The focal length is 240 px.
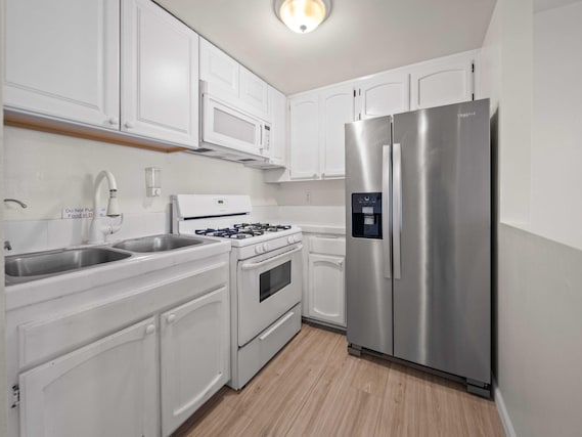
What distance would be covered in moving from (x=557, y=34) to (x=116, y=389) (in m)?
3.04

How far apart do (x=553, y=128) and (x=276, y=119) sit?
2.11 meters

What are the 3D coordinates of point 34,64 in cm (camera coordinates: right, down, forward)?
(-103, -62, 104)

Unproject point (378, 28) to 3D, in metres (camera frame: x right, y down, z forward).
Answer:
(0.59, -1.27, 1.60)

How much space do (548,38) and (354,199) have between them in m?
1.57

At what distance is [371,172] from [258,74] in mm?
1398

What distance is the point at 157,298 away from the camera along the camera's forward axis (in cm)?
114

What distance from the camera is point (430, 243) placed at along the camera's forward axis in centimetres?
158

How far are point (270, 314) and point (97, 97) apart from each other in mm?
1628

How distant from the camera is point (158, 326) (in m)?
1.15

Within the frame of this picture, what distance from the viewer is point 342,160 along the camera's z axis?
2.38 m

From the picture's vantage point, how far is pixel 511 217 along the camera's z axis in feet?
4.36

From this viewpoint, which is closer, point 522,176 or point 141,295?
point 141,295

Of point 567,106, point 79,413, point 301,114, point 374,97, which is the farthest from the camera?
point 301,114

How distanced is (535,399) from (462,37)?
2.15 m

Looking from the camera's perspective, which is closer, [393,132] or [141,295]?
[141,295]

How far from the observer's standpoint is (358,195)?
1.84 metres

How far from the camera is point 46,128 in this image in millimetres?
1277

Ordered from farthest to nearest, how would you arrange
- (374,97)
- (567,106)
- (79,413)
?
(374,97)
(567,106)
(79,413)

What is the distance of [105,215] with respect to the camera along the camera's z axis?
1471 millimetres

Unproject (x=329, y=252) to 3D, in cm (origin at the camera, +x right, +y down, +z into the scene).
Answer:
(37, 32, 226)

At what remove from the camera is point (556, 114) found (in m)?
1.45

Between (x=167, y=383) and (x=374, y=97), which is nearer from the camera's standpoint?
(x=167, y=383)
